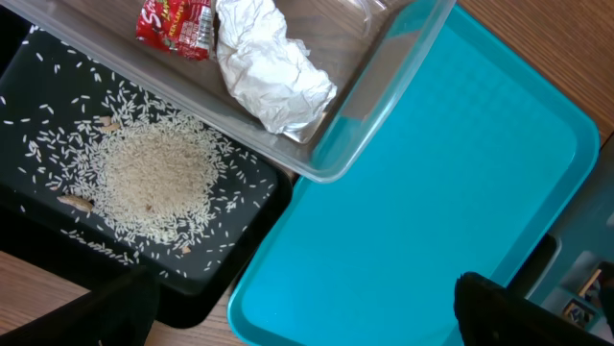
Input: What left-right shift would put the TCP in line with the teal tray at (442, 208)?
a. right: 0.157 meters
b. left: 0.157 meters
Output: a. right: 0.157 meters
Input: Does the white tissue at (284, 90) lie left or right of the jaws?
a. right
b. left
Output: b. left
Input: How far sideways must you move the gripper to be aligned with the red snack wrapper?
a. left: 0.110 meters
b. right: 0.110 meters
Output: a. left: 0.110 meters
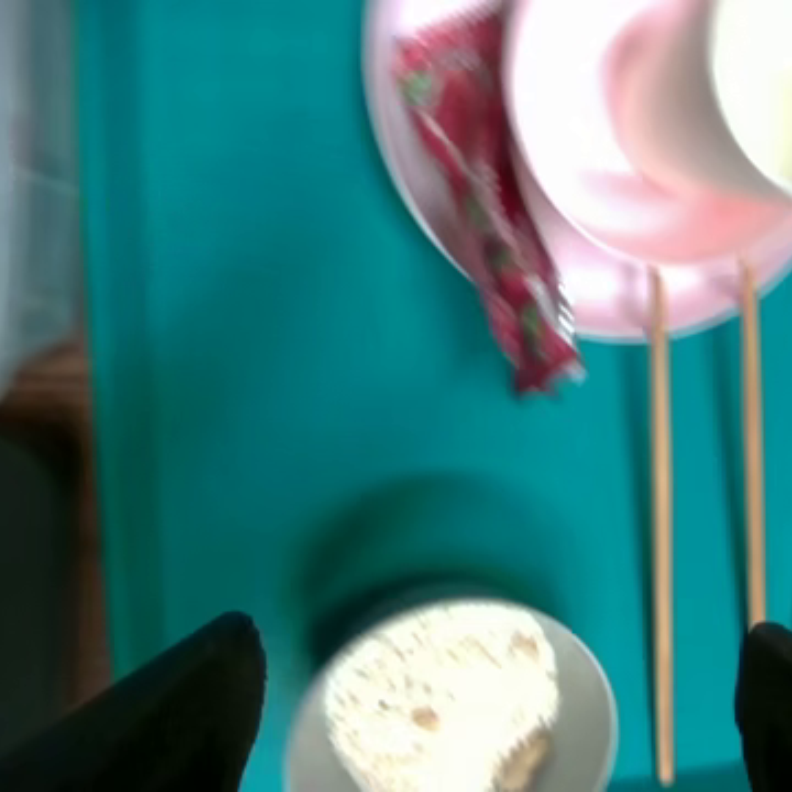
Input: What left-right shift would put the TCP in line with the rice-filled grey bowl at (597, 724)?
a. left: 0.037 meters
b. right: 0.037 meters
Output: b. right: 0.037 meters
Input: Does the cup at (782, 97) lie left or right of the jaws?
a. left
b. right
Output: b. right
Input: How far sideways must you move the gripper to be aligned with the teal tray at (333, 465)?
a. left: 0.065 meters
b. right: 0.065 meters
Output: a. left: 0.065 meters
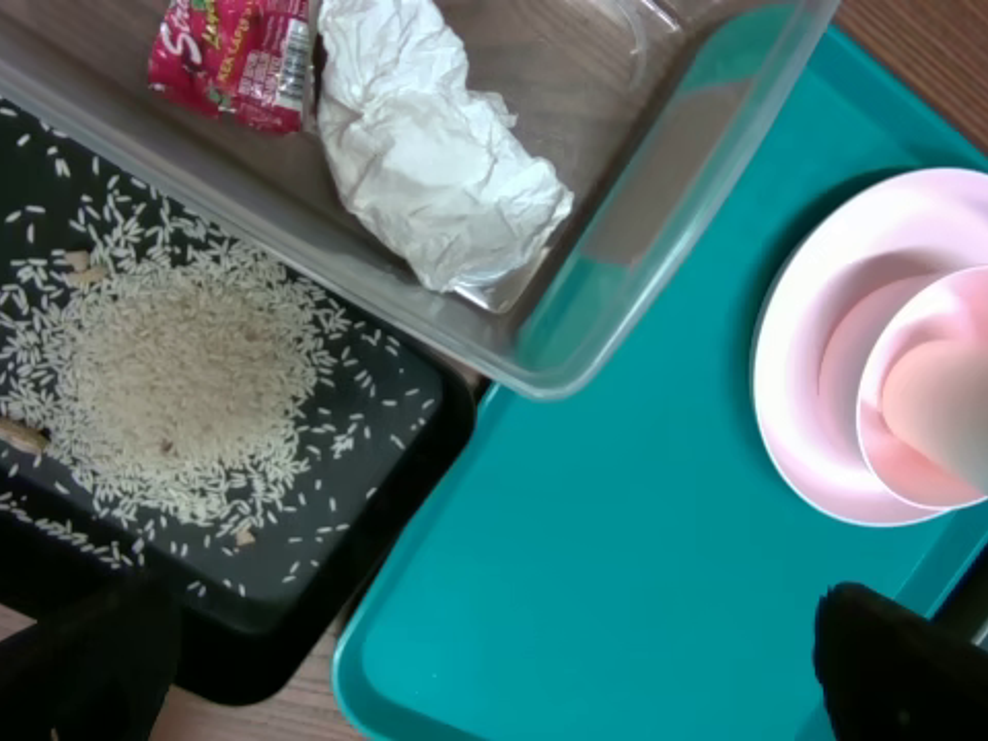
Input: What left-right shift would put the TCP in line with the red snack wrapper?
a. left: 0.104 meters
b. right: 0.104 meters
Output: a. left: 0.104 meters
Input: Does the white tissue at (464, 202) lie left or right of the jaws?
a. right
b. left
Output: b. left
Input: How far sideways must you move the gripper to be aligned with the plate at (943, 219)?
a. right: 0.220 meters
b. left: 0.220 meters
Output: a. right: 0.220 meters
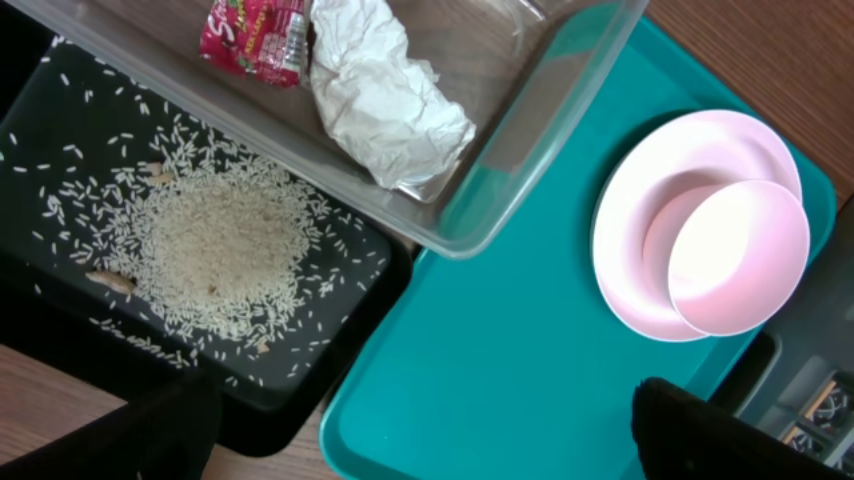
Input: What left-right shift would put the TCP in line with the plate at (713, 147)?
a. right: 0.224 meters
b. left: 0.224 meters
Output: a. right: 0.224 meters
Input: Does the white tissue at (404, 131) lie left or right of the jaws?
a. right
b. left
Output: b. left
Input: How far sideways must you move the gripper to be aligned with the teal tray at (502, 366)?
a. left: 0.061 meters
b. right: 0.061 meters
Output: b. right: 0.061 meters
